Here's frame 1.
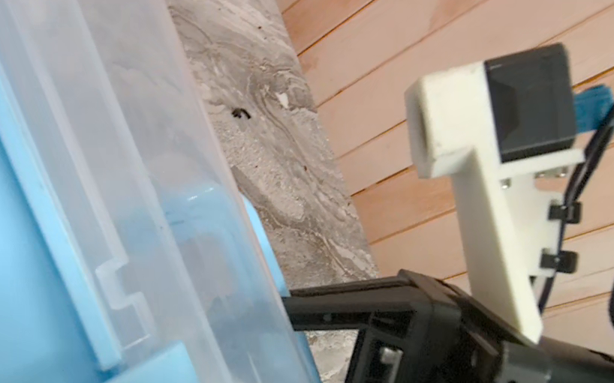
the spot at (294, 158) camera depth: 21.3 inches
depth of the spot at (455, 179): 7.3 inches
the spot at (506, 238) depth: 6.6 inches
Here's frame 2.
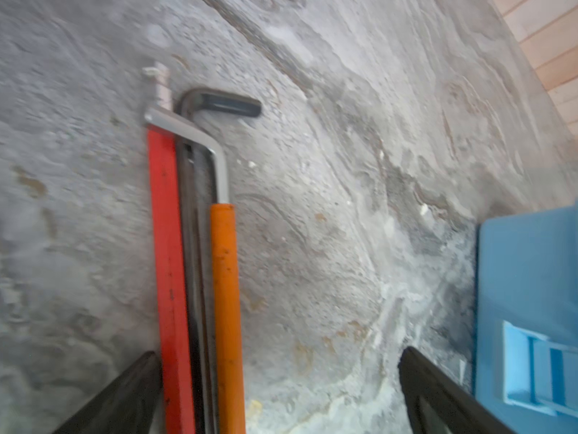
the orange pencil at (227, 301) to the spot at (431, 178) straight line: 8.2 inches
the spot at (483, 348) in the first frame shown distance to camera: 6.0 inches
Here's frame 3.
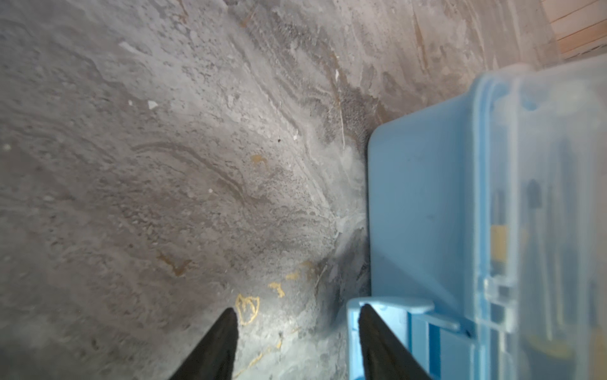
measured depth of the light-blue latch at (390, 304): 4.6 inches
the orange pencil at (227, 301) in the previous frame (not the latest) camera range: 4.2 inches
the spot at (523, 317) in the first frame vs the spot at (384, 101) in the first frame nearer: the spot at (523, 317) in the first frame
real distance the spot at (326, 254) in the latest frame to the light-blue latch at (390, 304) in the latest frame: 1.8 inches
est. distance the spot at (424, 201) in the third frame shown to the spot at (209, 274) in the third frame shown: 4.8 inches
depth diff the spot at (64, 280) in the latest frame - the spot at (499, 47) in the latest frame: -8.4 inches
